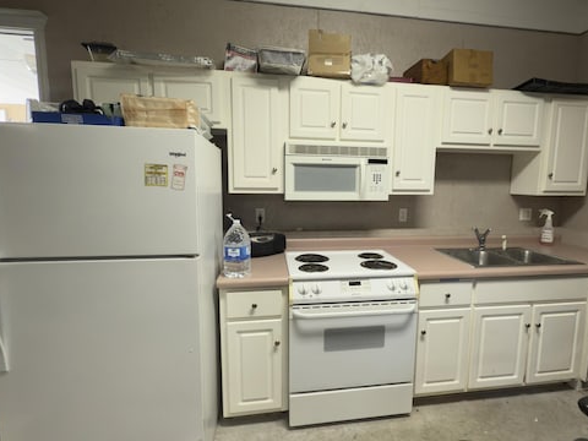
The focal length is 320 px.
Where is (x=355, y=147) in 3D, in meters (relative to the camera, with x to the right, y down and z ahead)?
(0.42, -0.49, 2.09)

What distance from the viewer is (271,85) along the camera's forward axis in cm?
204

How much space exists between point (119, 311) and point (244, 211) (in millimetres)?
1191

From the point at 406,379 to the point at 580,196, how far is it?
85.3 inches

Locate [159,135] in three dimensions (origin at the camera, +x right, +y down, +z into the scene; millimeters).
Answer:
(-543, -351, 1363)

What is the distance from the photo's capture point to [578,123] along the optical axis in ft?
7.28

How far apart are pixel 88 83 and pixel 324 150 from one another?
4.71 ft

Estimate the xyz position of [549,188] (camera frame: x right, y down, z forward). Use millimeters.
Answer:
(2002, -254, 2305)

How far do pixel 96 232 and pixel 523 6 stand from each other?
3.34m

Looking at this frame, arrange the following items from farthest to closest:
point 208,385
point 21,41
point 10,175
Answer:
point 21,41 → point 208,385 → point 10,175

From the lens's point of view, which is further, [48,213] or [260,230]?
[260,230]

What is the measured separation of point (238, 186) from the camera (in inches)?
84.0

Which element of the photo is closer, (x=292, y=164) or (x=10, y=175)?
(x=10, y=175)

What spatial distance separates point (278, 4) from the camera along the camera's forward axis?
7.59ft

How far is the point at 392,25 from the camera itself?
2.38m

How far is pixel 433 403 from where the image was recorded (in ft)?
6.71

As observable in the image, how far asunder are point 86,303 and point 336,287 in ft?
3.80

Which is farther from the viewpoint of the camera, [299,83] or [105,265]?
[299,83]

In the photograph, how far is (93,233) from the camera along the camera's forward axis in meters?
1.37

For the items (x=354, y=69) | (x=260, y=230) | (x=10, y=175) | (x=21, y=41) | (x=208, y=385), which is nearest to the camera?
(x=10, y=175)

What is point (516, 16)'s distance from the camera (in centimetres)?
240

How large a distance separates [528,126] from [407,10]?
1271 mm

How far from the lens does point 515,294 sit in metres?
1.91
